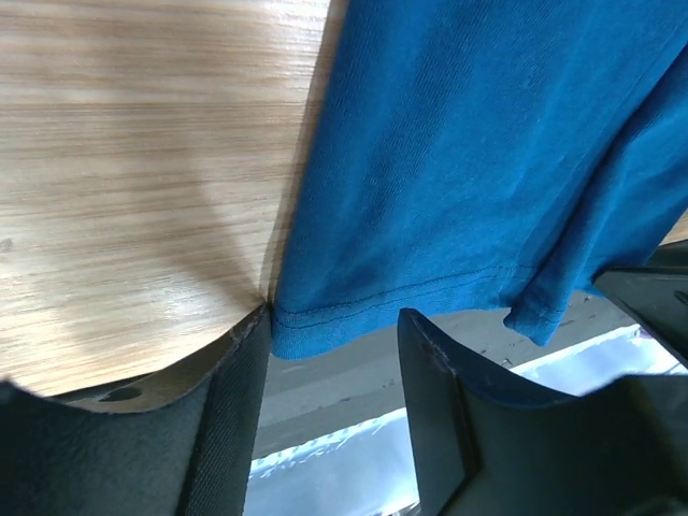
| pixel column 249, row 390 to pixel column 141, row 49 straight line (mm) | 80 |
| camera-to-pixel column 235, row 182 distance (mm) | 105 |
| measured depth of pixel column 464, row 62 (mm) | 100 |
| pixel column 141, row 49 depth value (mm) | 76 |
| pixel column 653, row 233 range from camera (mm) | 209 |
| estimated depth of pixel column 582, row 112 (mm) | 133 |
